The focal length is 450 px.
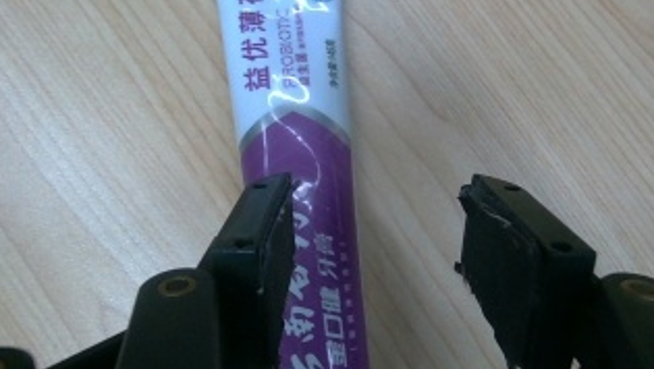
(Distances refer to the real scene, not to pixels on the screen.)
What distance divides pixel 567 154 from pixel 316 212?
0.098 m

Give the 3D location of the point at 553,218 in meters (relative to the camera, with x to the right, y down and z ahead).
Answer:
(0.040, 0.006, 0.080)

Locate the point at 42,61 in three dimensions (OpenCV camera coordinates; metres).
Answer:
(-0.093, -0.041, 0.150)

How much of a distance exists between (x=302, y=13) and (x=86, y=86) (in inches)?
2.95

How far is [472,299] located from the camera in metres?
0.155

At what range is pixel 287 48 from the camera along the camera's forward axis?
14.2 centimetres

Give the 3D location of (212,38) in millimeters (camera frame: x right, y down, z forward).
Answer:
(-39, -50, 155)

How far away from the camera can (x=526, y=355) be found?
0.247ft

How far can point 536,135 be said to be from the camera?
0.162 metres

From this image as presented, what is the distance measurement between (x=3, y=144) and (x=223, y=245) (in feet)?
0.377

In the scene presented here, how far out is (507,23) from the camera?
0.541 ft

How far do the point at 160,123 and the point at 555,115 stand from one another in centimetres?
13.9

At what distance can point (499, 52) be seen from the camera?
0.164m

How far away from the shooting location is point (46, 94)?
14.9cm

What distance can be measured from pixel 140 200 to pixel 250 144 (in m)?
0.044

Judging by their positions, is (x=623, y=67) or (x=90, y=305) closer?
(x=90, y=305)

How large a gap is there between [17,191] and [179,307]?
113mm

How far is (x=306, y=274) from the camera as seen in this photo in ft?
0.415

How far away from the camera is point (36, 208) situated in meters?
0.145

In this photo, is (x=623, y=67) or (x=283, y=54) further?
(x=623, y=67)
